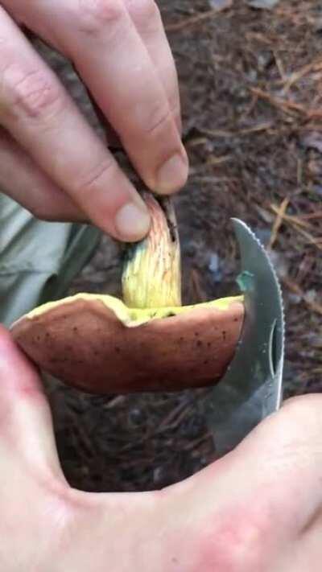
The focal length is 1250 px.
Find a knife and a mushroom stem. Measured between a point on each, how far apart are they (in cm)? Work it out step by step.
Knife: pixel (252, 351), depth: about 37.6 cm
Mushroom stem: pixel (154, 261), depth: about 41.0 cm
Difference across the image: about 4.1 cm
Depth difference = 41.0 - 37.6 = 3.4 cm
Straight-line distance = sqrt(difference across the image^2 + depth difference^2) = sqrt(4.1^2 + 3.4^2) = 5.3 cm
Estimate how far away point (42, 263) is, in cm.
51.5
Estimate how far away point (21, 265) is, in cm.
51.3
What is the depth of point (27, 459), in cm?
36.4
